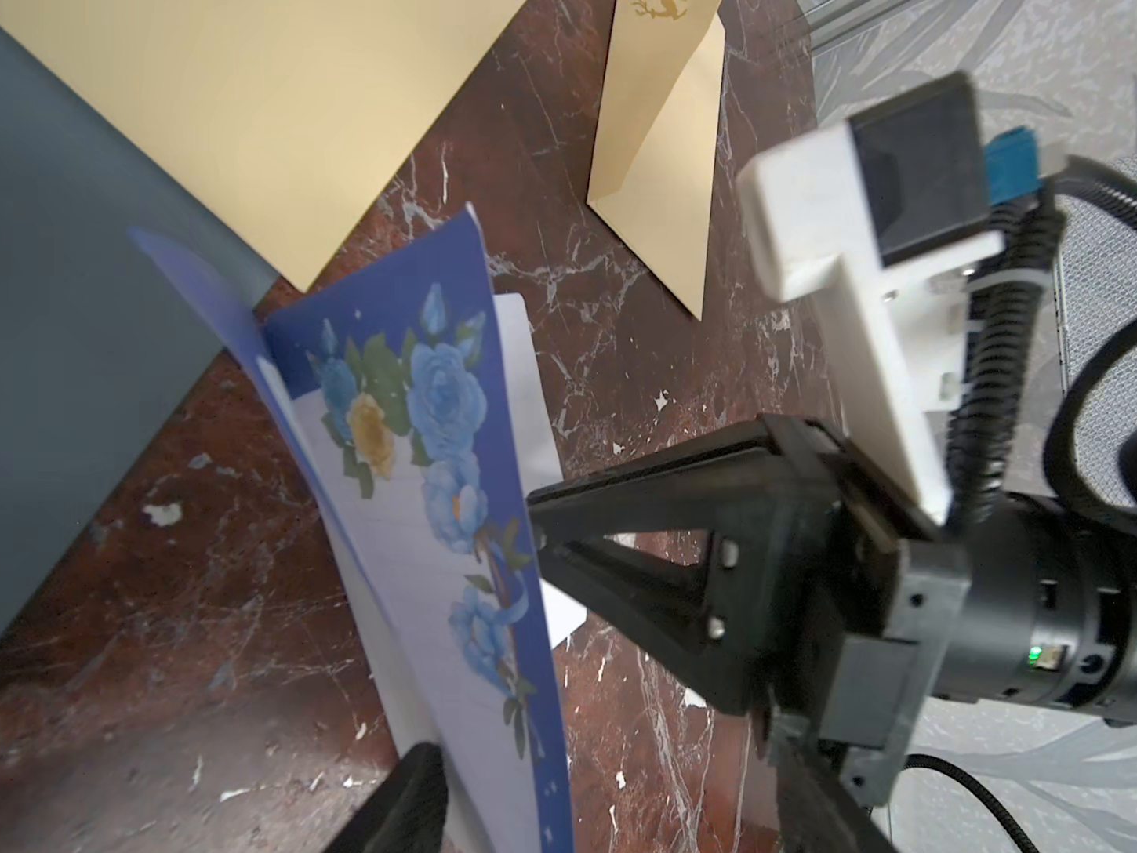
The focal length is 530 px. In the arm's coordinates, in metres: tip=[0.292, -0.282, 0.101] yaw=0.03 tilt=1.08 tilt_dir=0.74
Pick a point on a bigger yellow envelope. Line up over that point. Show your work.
Bigger yellow envelope: at (278, 103)
Where the gripper would land: (351, 692)
Offset right in the picture: about -0.032 m
Offset up in the picture: about 0.145 m
Picture right, in the arm's axes = (cos(yaw), sin(yaw)) = (cos(0.03), sin(0.03)) = (1.000, 0.030)
Picture up, in the arm's axes = (-sin(yaw), cos(yaw)) = (-0.030, 1.000)
Move = offset right * picture right + offset up * picture up = -0.032 * (1.000, 0.030) + 0.145 * (-0.030, 1.000) = (-0.036, 0.144) m
Target = tip + move = (0.292, -0.282) + (-0.036, 0.144) = (0.256, -0.138) m
Length of the move = sqrt((-0.036)^2 + 0.144^2) = 0.148 m
Lined up already (within 0.02 m)? 0.148 >= 0.02, so no
